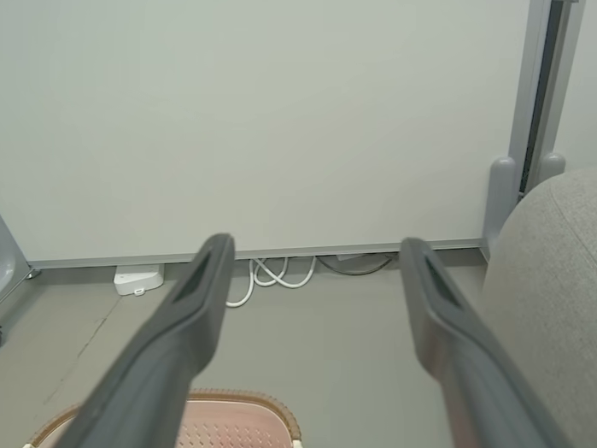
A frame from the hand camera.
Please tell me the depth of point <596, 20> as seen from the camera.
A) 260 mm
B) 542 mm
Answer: B
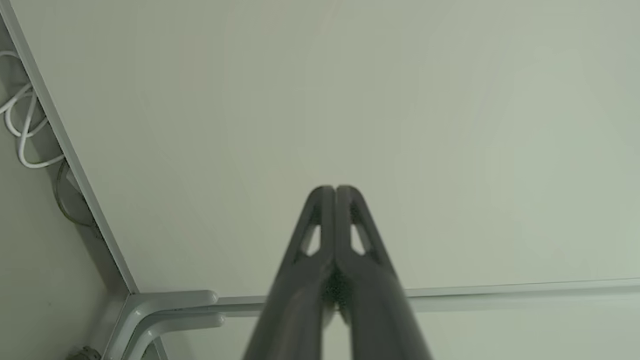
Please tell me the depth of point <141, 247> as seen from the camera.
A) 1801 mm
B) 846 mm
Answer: B
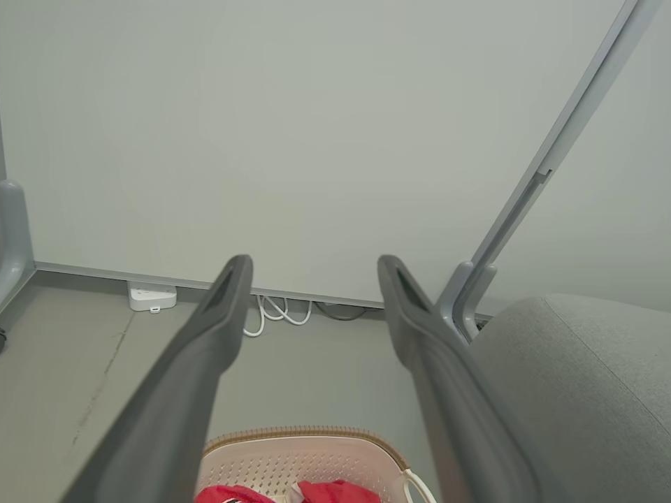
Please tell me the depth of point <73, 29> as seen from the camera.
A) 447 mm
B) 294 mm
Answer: A
